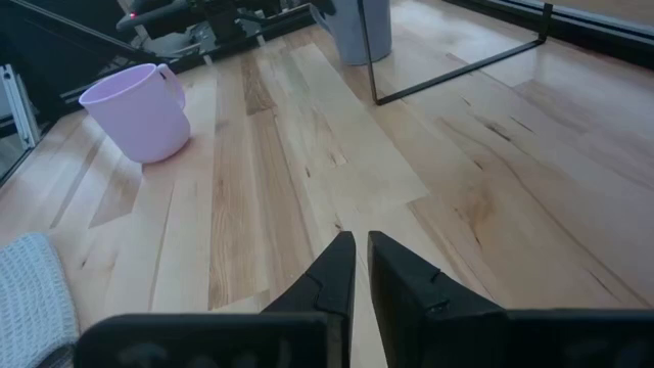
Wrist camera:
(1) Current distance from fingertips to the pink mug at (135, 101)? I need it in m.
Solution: Around 0.332 meters, I'd say.
